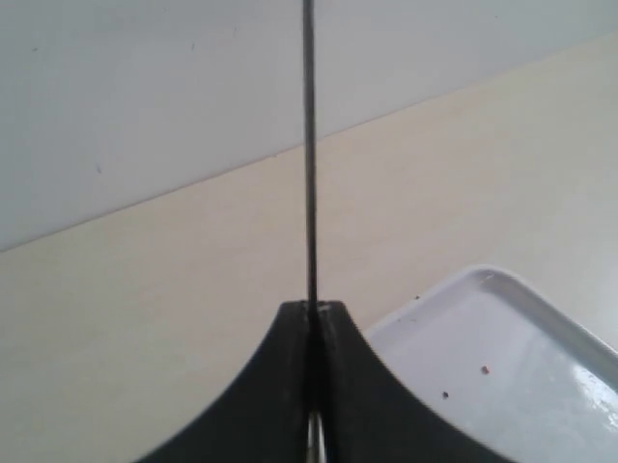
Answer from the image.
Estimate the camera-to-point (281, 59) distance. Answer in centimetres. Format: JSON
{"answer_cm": 40.7}
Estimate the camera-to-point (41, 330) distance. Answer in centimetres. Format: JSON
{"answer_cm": 31.3}
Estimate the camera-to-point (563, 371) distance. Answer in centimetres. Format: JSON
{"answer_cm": 30.1}
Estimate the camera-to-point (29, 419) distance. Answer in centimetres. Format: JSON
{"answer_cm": 27.0}
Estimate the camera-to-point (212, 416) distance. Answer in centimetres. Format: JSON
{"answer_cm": 7.0}
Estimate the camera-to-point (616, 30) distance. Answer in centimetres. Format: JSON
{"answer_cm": 71.6}
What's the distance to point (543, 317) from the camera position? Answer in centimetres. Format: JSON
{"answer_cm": 33.0}
